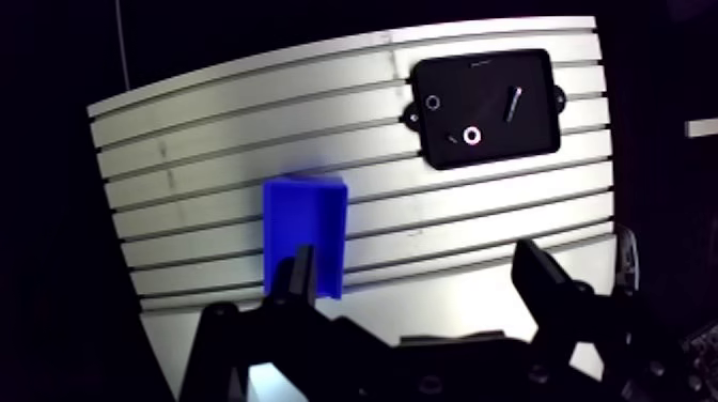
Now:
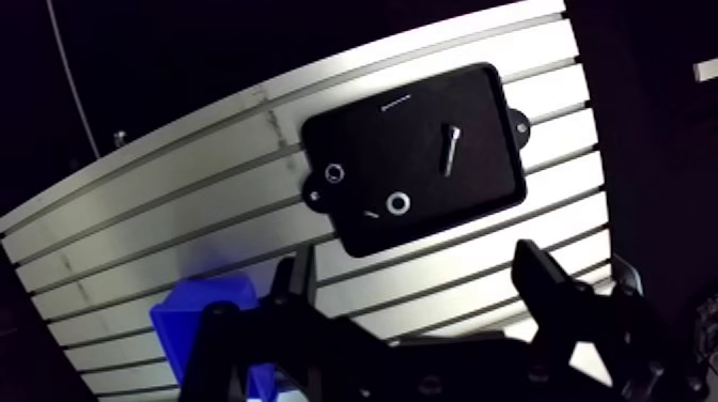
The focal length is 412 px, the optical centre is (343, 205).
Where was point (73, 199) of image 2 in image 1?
[192, 91]
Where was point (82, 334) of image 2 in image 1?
[154, 224]
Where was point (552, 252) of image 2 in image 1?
[572, 200]
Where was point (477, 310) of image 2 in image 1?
[511, 239]
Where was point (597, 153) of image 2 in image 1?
[609, 131]
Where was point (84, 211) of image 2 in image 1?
[202, 102]
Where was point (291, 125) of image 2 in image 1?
[405, 64]
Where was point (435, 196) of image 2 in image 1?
[498, 135]
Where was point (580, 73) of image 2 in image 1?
[601, 71]
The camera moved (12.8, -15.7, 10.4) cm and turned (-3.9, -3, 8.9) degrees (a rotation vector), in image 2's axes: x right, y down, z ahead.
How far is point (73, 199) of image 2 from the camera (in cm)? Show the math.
Match in image 1: (192, 91)
Lens distortion: too large to triangulate
Estimated depth: about 43.2 cm
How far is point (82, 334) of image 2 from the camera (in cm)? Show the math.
Match in image 1: (154, 224)
Lens distortion: too large to triangulate
Estimated depth: about 49.4 cm
